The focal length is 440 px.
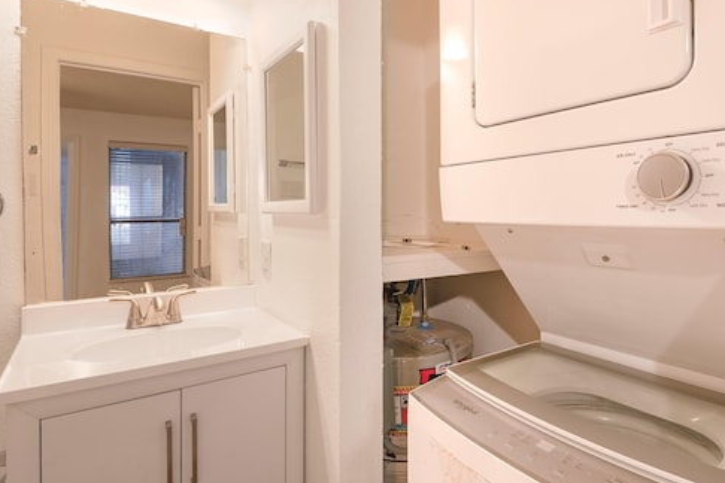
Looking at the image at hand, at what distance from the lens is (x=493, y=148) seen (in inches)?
43.2

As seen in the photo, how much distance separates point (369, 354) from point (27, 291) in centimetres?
134

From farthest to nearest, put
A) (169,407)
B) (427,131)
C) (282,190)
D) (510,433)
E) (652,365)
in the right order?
1. (427,131)
2. (282,190)
3. (169,407)
4. (652,365)
5. (510,433)

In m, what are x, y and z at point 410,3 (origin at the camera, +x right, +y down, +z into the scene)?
(0.27, -1.32, 2.37)

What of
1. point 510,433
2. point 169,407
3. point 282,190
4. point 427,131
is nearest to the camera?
point 510,433

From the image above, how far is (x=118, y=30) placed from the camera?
1958mm

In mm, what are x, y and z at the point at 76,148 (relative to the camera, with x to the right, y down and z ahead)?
(-1164, -390, 1920)

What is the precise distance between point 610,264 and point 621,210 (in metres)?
0.25

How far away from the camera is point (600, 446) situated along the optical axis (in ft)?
2.84

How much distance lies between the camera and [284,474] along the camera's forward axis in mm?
1737

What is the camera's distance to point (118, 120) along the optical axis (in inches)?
79.7

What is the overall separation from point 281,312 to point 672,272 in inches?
59.3

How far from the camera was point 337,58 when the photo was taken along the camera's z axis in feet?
4.81

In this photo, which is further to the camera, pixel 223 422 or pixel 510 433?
pixel 223 422

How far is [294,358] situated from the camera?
174 cm

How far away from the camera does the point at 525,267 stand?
1.27 meters

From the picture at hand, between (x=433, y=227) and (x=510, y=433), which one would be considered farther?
(x=433, y=227)

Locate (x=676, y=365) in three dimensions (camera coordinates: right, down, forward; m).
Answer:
(0.82, 0.33, 1.11)

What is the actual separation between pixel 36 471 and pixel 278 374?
0.70m

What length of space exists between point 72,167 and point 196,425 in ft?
3.84

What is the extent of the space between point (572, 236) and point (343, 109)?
2.76ft

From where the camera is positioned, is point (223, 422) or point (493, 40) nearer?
point (493, 40)

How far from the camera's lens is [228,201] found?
226cm
